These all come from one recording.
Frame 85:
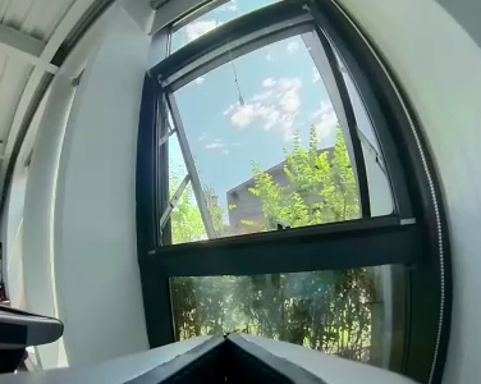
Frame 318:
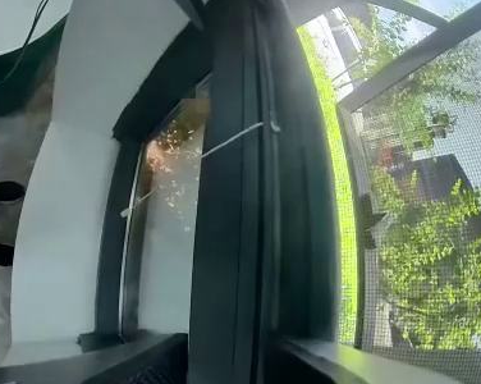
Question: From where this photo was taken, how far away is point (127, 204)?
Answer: 641 millimeters

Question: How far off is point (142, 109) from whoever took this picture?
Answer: 580 millimeters

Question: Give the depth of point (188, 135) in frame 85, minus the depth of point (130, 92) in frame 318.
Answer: 336 millimeters

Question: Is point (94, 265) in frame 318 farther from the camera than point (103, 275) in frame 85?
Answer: Yes

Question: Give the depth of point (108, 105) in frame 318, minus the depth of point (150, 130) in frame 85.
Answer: -135 millimeters

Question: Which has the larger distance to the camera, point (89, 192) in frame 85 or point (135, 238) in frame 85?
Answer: Point (135, 238) in frame 85

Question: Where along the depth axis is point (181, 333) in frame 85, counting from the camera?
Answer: 570 millimeters

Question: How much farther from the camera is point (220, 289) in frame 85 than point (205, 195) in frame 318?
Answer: 396 millimeters

